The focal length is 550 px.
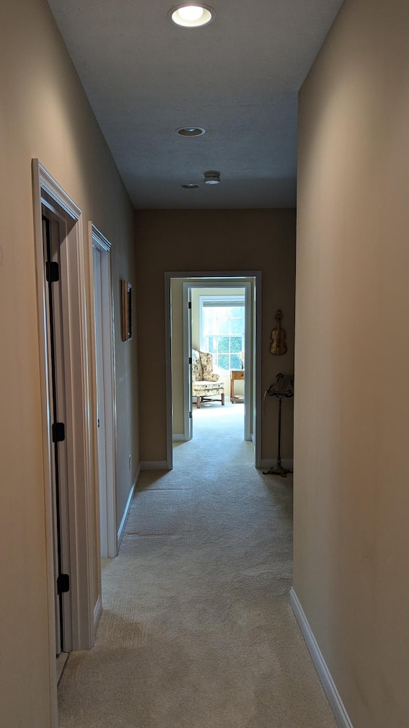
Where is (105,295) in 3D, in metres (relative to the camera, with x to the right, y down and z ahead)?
(-0.59, -0.41, 3.30)

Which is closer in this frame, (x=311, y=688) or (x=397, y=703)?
(x=397, y=703)

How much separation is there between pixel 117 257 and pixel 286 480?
2.63 meters

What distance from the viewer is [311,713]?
2045 mm

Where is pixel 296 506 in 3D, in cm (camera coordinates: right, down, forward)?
(47, 72, 276)

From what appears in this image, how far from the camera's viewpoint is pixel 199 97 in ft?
8.99

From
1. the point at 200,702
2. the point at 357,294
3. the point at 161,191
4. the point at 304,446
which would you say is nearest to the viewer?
the point at 357,294

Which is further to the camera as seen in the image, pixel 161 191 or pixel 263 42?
pixel 161 191

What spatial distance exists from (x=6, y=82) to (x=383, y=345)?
1.21 metres

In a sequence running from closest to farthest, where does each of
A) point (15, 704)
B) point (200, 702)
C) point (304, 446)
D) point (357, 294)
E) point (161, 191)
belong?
point (15, 704)
point (357, 294)
point (200, 702)
point (304, 446)
point (161, 191)

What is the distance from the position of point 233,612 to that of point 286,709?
29.4 inches

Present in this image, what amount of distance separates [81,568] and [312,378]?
4.42 feet

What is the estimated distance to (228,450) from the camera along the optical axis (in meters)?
6.37

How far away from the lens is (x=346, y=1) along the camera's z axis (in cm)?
189

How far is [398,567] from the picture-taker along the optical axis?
4.70 ft

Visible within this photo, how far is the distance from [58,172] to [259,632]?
2.22 meters

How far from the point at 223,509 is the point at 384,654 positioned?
2891mm

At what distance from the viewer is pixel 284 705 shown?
6.89ft

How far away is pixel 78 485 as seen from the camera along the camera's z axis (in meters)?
2.41

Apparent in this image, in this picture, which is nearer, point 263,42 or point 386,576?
point 386,576

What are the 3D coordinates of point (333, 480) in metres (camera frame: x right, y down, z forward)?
(0.49, 0.44, 2.07)

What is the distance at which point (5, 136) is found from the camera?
1.39 m

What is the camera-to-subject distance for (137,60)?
7.69 feet
